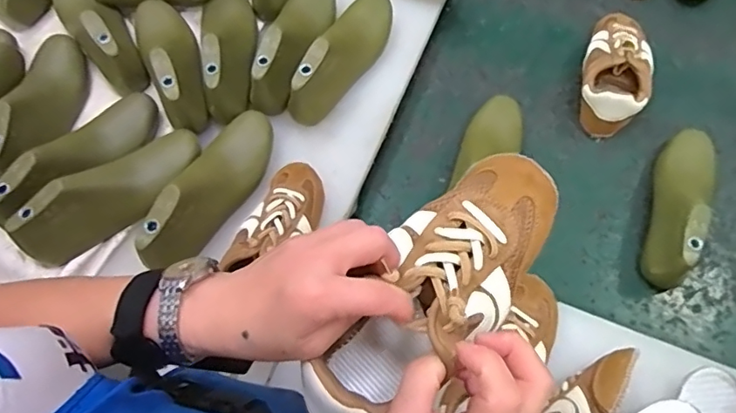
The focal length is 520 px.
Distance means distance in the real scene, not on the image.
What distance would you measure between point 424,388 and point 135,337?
0.170 meters

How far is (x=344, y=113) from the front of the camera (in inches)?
27.42

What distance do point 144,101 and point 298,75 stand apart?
213 millimetres

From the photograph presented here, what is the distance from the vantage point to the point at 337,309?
0.278 meters

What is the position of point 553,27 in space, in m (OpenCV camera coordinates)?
(0.298, -0.288, 0.833)

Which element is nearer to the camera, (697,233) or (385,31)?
(697,233)

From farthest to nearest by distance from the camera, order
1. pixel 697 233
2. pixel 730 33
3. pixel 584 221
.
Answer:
pixel 730 33 > pixel 584 221 > pixel 697 233

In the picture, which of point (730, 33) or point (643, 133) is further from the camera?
point (730, 33)

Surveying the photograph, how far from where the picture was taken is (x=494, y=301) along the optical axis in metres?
0.327

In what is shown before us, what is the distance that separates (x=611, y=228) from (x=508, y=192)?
0.414 meters

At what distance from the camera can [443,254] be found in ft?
1.053

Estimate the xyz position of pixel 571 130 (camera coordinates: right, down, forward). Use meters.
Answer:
(0.296, -0.111, 0.753)

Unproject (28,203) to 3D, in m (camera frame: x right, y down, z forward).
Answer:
(-0.368, -0.003, 0.561)

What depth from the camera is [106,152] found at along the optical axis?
0.660m

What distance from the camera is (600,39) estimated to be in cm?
76.6

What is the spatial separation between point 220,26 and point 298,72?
6.95 inches

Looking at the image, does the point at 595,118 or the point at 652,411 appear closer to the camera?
the point at 652,411

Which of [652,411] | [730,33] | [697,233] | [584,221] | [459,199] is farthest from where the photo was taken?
[730,33]

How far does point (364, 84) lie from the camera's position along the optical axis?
2.326 feet

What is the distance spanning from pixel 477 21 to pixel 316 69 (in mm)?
324

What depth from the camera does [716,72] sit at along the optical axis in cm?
80.1

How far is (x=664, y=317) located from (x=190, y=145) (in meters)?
0.633

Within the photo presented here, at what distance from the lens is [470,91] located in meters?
0.779
